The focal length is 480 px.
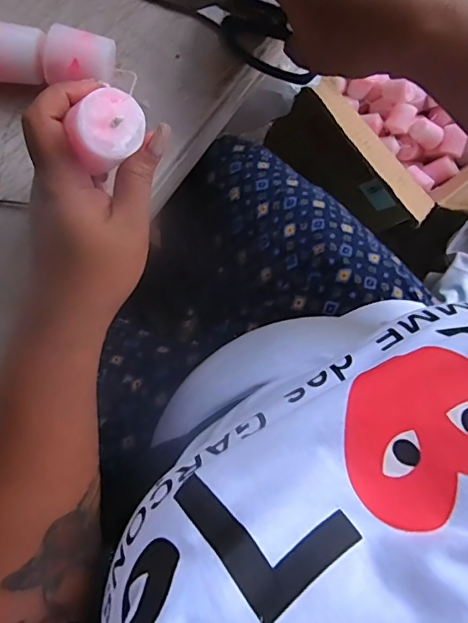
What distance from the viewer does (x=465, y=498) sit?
187 millimetres

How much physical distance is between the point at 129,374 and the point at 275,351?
151mm

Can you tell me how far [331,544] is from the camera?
0.613ft

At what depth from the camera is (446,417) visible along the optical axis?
20.0cm

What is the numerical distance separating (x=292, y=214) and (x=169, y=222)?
13.4 centimetres

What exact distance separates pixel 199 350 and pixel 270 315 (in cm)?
6.8

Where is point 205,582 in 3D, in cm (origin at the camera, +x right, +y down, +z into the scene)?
(-1.1, 9.2, 17.7)

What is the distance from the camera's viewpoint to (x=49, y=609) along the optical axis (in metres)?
0.26

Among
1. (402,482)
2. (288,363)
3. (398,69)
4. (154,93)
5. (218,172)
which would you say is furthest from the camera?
(218,172)

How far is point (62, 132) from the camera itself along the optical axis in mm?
221

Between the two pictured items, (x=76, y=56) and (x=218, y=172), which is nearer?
(x=76, y=56)

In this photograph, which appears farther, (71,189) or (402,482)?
(71,189)

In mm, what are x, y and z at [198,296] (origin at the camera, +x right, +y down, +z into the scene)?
(-36, -16, 477)

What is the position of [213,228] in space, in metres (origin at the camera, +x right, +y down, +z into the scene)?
(-0.021, -0.086, 0.487)

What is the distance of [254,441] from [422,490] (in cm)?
6.6

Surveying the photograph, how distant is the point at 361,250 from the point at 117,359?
0.25 m

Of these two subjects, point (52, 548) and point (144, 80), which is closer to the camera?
point (52, 548)

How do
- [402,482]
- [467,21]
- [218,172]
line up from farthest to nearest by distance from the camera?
[218,172]
[467,21]
[402,482]

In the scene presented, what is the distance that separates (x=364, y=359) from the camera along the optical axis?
0.24 metres

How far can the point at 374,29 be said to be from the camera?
0.24 metres

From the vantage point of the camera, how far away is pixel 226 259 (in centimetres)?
47.5

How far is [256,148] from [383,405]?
0.37m

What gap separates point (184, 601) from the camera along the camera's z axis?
0.572 feet
